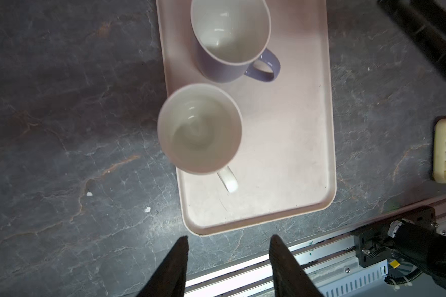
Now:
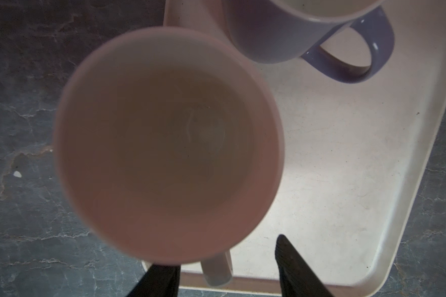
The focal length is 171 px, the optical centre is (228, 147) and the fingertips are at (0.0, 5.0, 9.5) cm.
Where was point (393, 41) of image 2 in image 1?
[278, 60]
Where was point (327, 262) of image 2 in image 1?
[300, 191]
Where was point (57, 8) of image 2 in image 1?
[98, 85]
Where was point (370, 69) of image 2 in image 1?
[274, 73]
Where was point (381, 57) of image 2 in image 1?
[276, 68]
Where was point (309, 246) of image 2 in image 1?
[285, 185]
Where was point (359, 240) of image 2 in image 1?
[314, 170]
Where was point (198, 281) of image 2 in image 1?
[222, 228]
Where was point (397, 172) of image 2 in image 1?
[321, 122]
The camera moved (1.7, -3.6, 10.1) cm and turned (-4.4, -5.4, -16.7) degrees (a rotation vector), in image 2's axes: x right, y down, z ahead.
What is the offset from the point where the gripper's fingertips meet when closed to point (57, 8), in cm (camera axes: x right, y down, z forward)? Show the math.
Same point in image 1: (98, 85)
Lens distortion: small
With the camera's turn undone = (98, 85) rotated by (4.4, 5.4, 16.7) degrees = (141, 42)
Disparity in x = 141 - 57 = 84 px
Pixels from centre = 141 - 228 = -87 px
Depth = (focal length * move right - pixels from centre * move ahead) / disparity = (171 * 1.7 - (-87) * 10.1) / 84 = (290.7 - (-878.7)) / 84 = 1169.4 / 84 = 13.9 cm
Right of the camera ≈ -14.0 cm
Down from the camera ≈ -10.6 cm
Offset = (right, down, depth) - fingertips = (-14.0, -10.6, 13.9) - (0.0, 5.0, 9.5) = (-14.0, -15.6, 4.4) cm
Between the fingers? no
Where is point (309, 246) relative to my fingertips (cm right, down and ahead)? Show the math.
Same point in image 1: (285, 185)
Lens distortion: small
With the camera's turn undone = (285, 185) rotated by (4.4, 5.4, 16.7) degrees = (290, 190)
Disparity in y = 190 - 246 = -56 px
Pixels from centre = 190 - 147 = 43 px
Depth = (focal length * move down - pixels from centre * move ahead) / disparity = (171 * (-3.6) - 43 * 10.1) / (-56) = (-615.6 - 434.3) / (-56) = -1049.9 / (-56) = 18.7 cm
Right of the camera ≈ 8.9 cm
Down from the camera ≈ 10.1 cm
Offset = (right, down, depth) - fingertips = (8.9, 10.1, 18.7) - (0.0, 5.0, 9.5) = (8.9, 5.1, 9.2) cm
Between the fingers? no
